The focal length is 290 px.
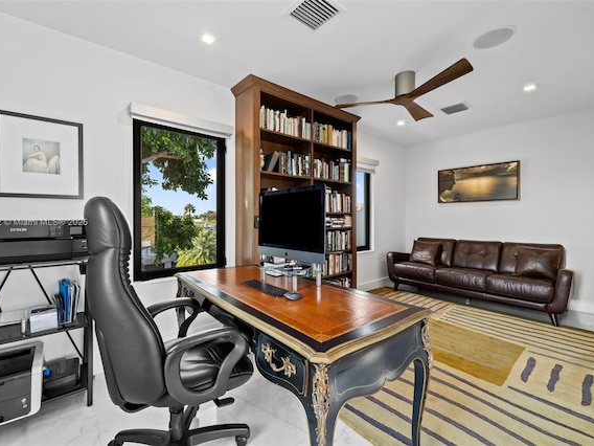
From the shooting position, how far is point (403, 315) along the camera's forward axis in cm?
125

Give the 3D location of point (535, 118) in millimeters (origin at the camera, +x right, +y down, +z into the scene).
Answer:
(3266, -1426, 4061)

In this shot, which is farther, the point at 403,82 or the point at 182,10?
the point at 403,82

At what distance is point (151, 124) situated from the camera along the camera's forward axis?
99.9 inches

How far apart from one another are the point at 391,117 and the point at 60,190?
372cm

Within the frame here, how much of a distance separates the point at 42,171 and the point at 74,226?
62 centimetres

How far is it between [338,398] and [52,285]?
2.16 meters

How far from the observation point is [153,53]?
2367 millimetres

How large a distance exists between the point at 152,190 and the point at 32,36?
1294 mm

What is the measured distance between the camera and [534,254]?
379cm

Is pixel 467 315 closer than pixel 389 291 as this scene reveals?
Yes

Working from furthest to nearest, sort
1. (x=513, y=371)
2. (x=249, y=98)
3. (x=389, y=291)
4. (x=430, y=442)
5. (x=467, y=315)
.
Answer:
(x=389, y=291) → (x=467, y=315) → (x=249, y=98) → (x=513, y=371) → (x=430, y=442)

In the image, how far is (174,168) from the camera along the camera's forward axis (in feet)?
8.91

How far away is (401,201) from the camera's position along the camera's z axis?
540 cm

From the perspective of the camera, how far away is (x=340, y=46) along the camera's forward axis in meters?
2.33

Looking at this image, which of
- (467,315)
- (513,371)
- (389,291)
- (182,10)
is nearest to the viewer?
(182,10)

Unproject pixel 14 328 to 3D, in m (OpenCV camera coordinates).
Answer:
(-1.71, 0.63, 1.69)

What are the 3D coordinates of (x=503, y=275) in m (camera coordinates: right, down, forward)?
(2.60, 0.66, 3.72)

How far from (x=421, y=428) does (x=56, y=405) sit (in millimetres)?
2210

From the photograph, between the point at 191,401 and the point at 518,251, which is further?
the point at 518,251

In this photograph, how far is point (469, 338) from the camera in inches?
114

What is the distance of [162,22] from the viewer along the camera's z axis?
1999 mm

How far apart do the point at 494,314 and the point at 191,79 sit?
4.36m
